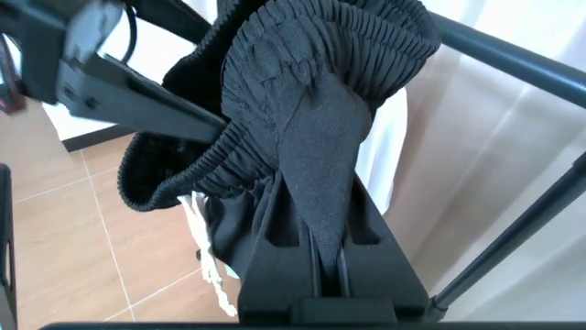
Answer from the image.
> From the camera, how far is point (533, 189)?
532 mm
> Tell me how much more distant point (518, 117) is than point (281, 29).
368 mm
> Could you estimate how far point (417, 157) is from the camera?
706 mm
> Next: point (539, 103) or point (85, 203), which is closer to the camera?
point (539, 103)
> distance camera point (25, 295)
1091 mm
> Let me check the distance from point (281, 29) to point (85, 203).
1645 mm
